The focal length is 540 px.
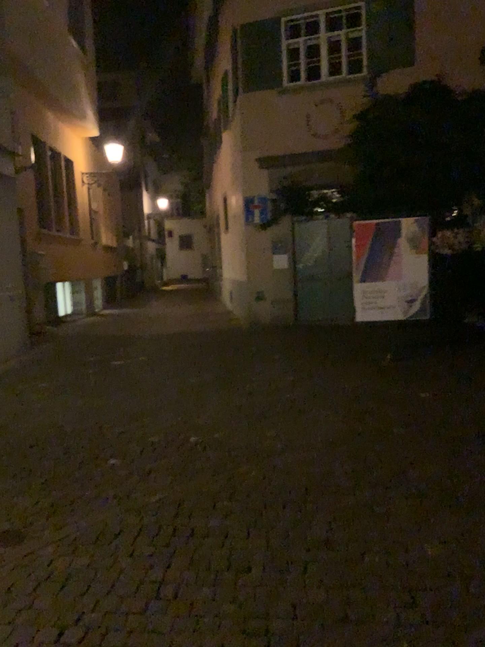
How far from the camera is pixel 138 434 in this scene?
455 cm

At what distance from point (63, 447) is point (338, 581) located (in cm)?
251

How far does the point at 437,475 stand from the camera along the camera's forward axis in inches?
148

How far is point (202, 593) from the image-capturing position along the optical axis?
244 cm

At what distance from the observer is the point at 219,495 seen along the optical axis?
11.3ft

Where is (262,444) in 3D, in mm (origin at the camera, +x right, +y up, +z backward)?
(171, -1028, -4344)

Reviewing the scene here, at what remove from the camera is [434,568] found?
2.66 meters

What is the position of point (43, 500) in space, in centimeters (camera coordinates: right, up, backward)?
(-123, -114, -337)

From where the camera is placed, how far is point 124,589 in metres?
2.48

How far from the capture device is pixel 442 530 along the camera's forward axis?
302cm

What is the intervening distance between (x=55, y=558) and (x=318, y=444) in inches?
88.3

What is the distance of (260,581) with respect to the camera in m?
2.54

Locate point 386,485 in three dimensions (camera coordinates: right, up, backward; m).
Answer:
(0.96, -1.12, -3.59)

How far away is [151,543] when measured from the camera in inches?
113

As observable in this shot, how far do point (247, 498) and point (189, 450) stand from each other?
3.09 feet
